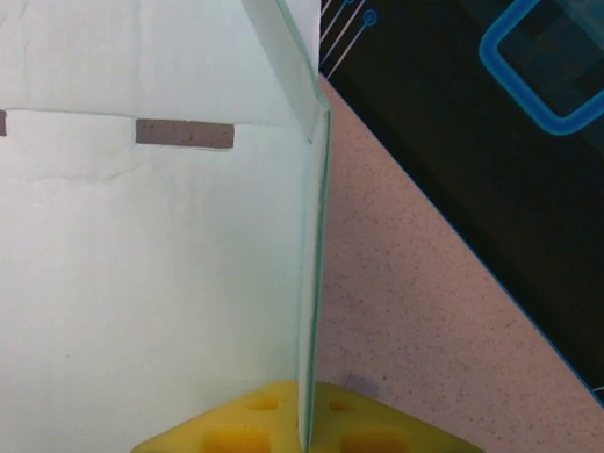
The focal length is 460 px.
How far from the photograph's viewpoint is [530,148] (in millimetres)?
477

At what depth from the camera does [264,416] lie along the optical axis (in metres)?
0.074

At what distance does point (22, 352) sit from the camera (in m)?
0.101

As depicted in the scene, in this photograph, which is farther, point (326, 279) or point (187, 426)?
point (326, 279)

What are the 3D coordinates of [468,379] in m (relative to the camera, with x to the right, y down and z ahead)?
(0.162, 0.149, 0.439)

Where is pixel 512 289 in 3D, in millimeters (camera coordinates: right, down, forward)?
(257, 77, 553)

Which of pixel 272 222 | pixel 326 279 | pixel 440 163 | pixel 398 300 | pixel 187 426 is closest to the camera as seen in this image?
pixel 187 426

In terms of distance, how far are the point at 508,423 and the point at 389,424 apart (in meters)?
0.438

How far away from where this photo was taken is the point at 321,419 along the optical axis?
7.2 cm

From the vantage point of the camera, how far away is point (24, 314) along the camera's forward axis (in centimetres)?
10.0

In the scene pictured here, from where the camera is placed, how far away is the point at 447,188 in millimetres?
557

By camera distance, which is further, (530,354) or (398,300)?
(530,354)

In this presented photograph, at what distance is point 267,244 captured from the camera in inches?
4.06

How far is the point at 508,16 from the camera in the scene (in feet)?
1.451

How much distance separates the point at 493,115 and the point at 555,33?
94mm

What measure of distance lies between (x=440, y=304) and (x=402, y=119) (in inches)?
9.08

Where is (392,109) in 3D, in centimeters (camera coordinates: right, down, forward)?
(11.1, -14.3, 56.3)

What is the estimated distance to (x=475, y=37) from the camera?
0.469 meters

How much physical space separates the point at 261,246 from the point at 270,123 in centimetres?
2.7

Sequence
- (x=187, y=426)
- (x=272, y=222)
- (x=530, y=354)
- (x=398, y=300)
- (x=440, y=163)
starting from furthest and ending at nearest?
(x=440, y=163)
(x=530, y=354)
(x=398, y=300)
(x=272, y=222)
(x=187, y=426)

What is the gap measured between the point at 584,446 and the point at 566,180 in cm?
27.7

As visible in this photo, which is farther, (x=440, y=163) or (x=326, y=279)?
(x=440, y=163)

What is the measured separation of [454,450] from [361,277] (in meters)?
0.380
